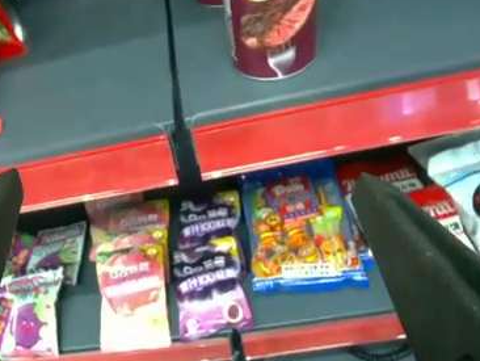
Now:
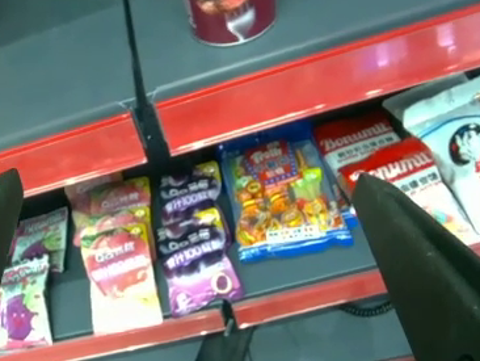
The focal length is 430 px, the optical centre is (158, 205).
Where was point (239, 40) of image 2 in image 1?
[278, 75]
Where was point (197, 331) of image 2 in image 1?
[202, 358]
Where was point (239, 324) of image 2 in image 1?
[245, 356]
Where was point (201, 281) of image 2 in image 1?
[212, 308]
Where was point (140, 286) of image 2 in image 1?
[151, 307]
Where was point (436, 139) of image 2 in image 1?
[459, 189]
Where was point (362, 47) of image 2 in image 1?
[392, 94]
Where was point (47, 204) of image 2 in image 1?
[67, 216]
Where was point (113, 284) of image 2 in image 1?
[124, 302]
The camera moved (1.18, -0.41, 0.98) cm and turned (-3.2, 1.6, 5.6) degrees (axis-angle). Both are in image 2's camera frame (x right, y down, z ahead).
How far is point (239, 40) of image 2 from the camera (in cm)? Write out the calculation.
Match in image 1: (278, 75)
Lens distortion: small
Without the rotation = (278, 75) rotated by (3.2, -1.6, -5.6) degrees = (253, 39)
Shift in x = 253 − 239 = 14 px
Pixels from centre = 253 − 158 = 95 px
Depth = (focal length × move right − pixels from centre × move ahead) ÷ shift = (430 × 1.18 − 95 × 0.98) ÷ 14 = (507.4 − 93.1) ÷ 14 = 414.3 ÷ 14 = 29.6 cm
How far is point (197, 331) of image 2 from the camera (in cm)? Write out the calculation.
Match in image 1: (202, 358)
Lens distortion: small
Without the rotation = (202, 358) rotated by (3.2, -1.6, -5.6) degrees = (202, 327)
Shift in x = 202 − 197 = 5 px, too small to triangulate
Depth by eye ≈ 68.2 cm
